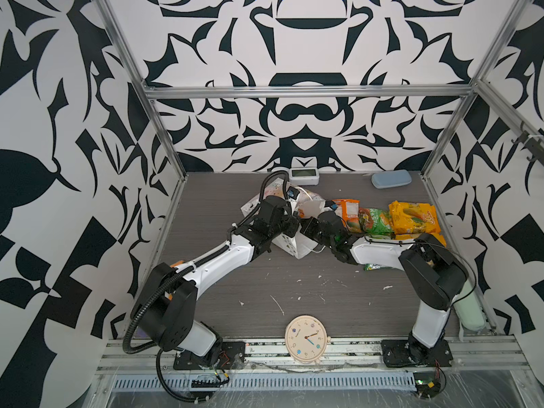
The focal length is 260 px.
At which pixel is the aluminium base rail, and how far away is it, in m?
(478, 363), 0.738 m
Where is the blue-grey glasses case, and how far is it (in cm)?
(380, 180), 117.5 cm
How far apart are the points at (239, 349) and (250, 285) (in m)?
0.20
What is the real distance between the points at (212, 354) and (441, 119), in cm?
115.9
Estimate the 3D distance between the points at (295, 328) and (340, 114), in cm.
80.5
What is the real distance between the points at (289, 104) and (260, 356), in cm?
88.1
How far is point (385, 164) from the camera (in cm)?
125.4
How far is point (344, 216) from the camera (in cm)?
104.7
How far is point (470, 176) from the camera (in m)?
0.98
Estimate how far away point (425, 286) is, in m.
0.50
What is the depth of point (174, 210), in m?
1.15
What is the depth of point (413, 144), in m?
1.16
